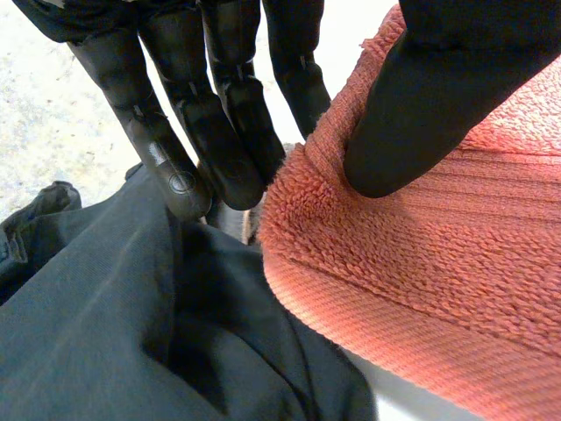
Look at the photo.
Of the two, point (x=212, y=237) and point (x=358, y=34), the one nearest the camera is point (x=212, y=237).
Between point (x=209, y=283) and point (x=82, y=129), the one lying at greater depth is point (x=82, y=129).
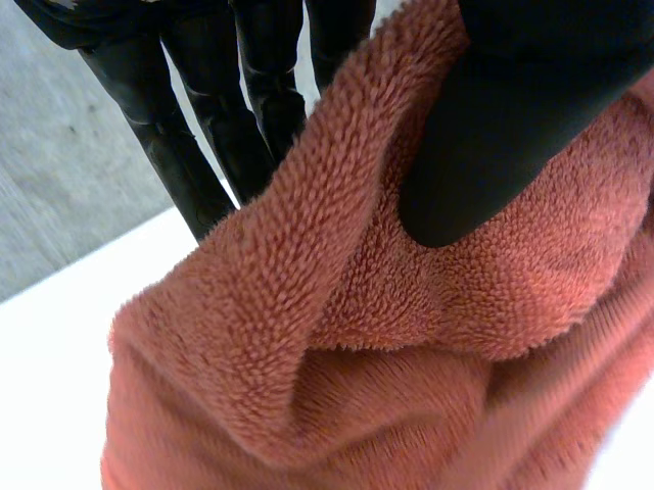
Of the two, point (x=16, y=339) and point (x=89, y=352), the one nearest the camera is point (x=89, y=352).
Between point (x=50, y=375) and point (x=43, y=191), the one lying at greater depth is point (x=43, y=191).
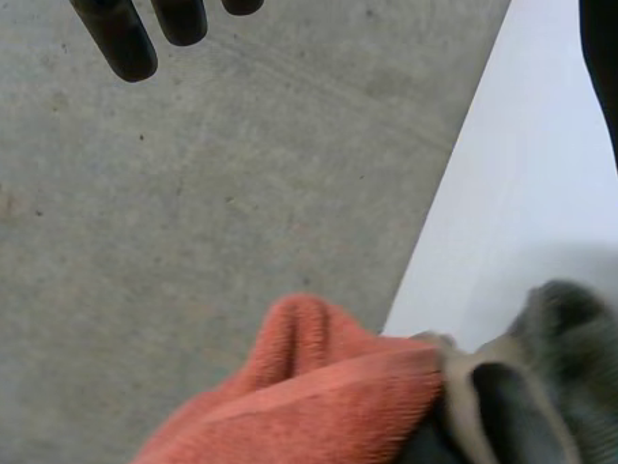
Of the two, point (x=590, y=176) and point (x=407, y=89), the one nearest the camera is point (x=590, y=176).
